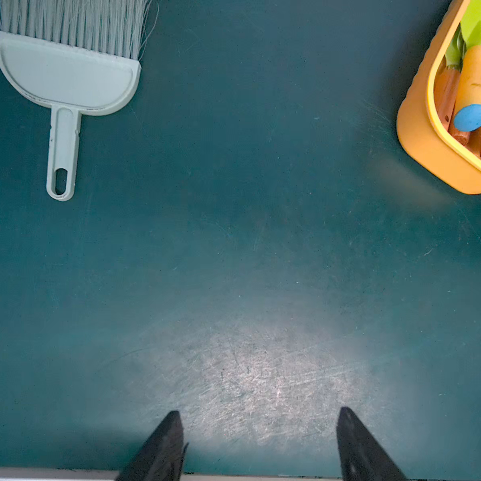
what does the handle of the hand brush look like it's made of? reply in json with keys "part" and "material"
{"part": "brush handle", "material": "plastic"}

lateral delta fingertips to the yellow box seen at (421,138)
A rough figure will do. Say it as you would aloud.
right by sixteen centimetres

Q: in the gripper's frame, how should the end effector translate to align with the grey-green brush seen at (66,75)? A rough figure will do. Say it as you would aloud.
left by eighteen centimetres and up by eleven centimetres

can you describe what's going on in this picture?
a gripper's two dark fingers are over a scuffed dark teal surface that's mostly empty. there's a pale hand brush at the top left, and a yellow-orange container with some orange, green and blue items in it at the top right. both are partly cut off by the edges of the photo.

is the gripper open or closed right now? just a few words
open, with nothing between the fingers

